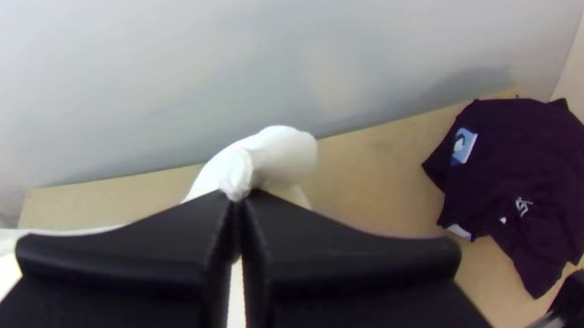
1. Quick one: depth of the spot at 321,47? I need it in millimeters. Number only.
440
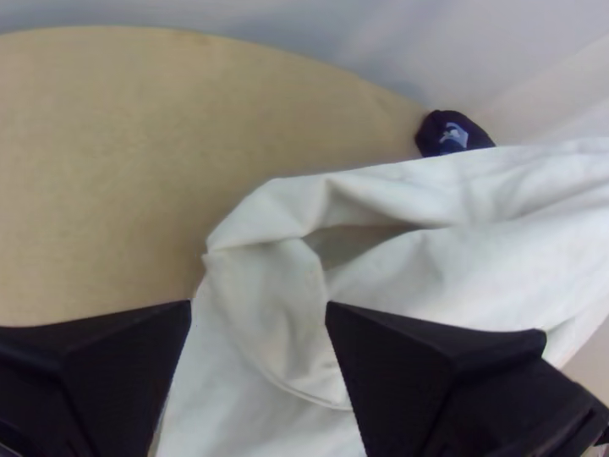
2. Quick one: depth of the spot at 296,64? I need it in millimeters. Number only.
334
